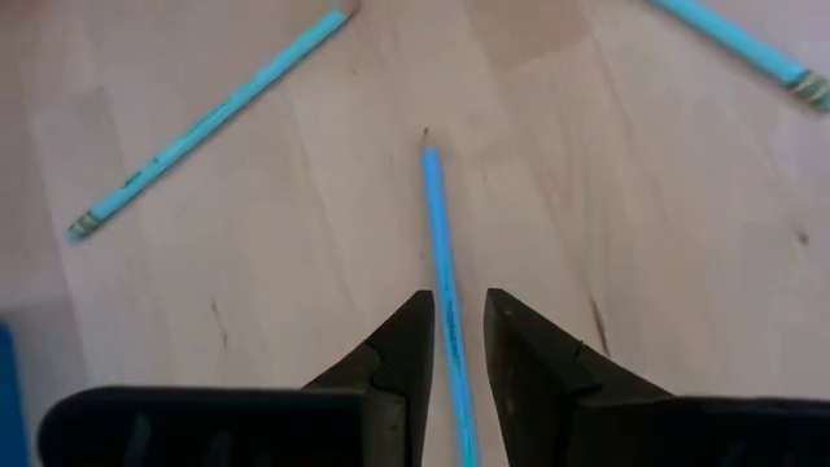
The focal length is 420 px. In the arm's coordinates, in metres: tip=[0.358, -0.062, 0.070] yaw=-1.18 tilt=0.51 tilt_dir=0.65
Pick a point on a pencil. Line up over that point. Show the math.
Pencil: pixel (440, 247)
Spot straight below the gripper: (467, 305)
Error right in the picture ≈ -0.011 m
Error up in the picture ≈ 0.025 m
Picture right, in the arm's axes = (cos(yaw), sin(yaw)) = (cos(-1.18), sin(-1.18)) = (0.381, -0.925)
Picture up, in the arm's axes = (-sin(yaw), cos(yaw)) = (0.925, 0.381)
Move = error right × picture right + error up × picture up = -0.011 × (0.381, -0.925) + 0.025 × (0.925, 0.381) = (0.019, 0.020) m
Goal = tip + move = (0.358, -0.062) + (0.019, 0.020) = (0.377, -0.042) m
Length of the move = √(0.019² + 0.020²) = 0.028 m
Lined up before moving (within 0.02 m)? 0.028 ≥ 0.02, so no
